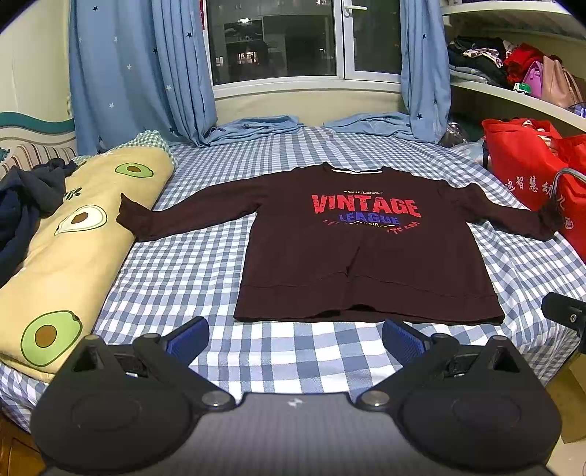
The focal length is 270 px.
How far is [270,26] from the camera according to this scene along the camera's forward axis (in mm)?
1184

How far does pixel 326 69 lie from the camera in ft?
4.51

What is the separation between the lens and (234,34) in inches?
46.71

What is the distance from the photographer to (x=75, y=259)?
412mm

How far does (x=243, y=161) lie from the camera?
102.0cm

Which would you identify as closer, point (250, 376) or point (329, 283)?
point (250, 376)

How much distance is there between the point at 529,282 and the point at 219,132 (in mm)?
1450

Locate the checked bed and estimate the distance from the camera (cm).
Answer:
(190, 264), 53.6 cm

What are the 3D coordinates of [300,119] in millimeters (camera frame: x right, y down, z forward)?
(21, -784, 1451)

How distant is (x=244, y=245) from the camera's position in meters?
0.57

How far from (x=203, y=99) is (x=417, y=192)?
1.11 m

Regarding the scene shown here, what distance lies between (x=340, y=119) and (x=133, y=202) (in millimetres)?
1275

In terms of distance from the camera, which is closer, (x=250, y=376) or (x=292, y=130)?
(x=250, y=376)

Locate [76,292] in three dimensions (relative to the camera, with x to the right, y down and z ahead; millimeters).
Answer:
(-404, 70, 376)

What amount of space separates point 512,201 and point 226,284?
34.85 inches

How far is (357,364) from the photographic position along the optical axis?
0.34m

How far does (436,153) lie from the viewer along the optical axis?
104.5 centimetres

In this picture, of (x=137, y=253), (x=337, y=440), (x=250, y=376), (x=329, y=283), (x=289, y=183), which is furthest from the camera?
(x=289, y=183)
